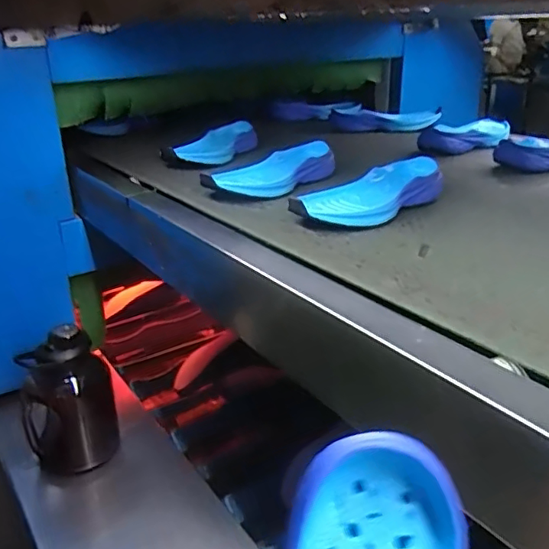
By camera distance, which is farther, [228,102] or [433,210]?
[228,102]

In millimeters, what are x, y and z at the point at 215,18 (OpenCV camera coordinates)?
(-98, -424, 929)

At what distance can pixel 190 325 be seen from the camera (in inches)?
57.43

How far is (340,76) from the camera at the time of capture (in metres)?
1.27

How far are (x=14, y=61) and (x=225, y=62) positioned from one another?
373mm

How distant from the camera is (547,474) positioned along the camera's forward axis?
75.8 cm

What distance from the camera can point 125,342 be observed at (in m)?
1.40

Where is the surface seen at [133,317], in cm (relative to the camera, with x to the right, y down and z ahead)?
(-37.3, 11.4, 148.5)

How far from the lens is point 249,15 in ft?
3.12

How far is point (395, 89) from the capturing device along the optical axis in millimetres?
1344

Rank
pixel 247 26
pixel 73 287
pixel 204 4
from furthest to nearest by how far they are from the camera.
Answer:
pixel 73 287
pixel 247 26
pixel 204 4

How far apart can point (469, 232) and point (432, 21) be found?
808 mm

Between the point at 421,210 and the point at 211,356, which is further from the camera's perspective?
the point at 211,356

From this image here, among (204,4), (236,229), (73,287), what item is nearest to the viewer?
(236,229)

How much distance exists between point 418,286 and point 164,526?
0.56 metres

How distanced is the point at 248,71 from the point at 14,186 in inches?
19.94

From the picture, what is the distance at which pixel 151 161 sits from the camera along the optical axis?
3.227ft

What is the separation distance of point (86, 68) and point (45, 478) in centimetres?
67.4

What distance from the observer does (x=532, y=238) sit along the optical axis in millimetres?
624

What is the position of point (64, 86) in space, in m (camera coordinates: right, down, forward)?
(-0.359, -0.321, 0.959)

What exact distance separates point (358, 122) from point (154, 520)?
87.4 cm

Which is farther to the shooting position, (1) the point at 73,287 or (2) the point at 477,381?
(1) the point at 73,287

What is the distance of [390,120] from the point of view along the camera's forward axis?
1236 mm
